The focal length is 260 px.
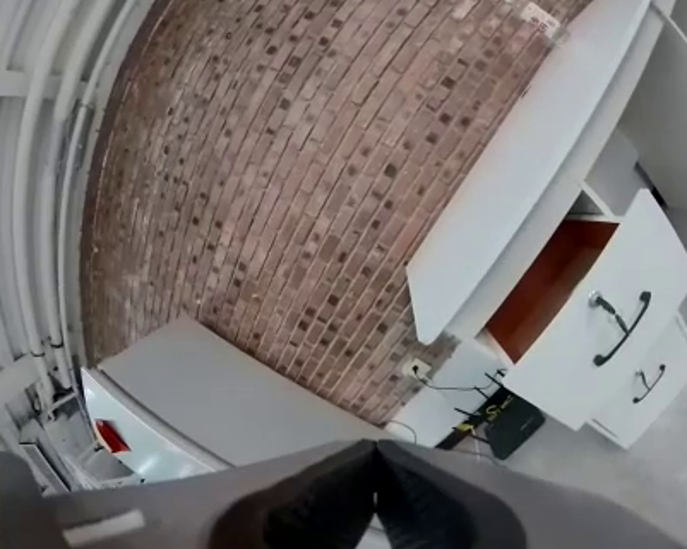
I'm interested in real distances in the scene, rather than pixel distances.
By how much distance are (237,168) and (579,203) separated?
116.3 centimetres

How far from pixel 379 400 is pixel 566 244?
3.503ft

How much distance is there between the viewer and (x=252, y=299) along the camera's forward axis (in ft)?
3.924

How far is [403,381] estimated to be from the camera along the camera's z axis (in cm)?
113.3

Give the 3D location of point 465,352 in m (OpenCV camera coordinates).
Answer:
(0.525, 0.331, 1.006)

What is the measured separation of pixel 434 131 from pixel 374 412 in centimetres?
130.7

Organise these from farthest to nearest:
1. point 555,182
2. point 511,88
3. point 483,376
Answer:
point 483,376 → point 511,88 → point 555,182

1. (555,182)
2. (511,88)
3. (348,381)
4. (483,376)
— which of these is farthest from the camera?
(348,381)

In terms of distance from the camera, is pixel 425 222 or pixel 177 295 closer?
pixel 425 222

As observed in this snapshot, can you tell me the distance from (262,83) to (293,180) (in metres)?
0.443

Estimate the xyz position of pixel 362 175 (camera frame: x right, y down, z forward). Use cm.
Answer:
(6.6, -37.4, 96.5)

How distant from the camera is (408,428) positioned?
115.8 centimetres

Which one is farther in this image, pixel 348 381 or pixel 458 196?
pixel 348 381

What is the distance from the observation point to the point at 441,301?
16.66 inches

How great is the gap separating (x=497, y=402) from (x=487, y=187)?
962mm

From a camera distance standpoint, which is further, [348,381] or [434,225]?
[348,381]

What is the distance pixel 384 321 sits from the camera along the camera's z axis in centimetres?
108.4

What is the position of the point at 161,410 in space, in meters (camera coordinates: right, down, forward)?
(-0.651, 0.449, 0.743)

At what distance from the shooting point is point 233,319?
1.252 m

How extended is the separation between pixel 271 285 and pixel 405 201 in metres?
0.672

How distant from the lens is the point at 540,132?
432mm

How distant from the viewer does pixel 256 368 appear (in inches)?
45.17

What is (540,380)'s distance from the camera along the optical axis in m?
0.259
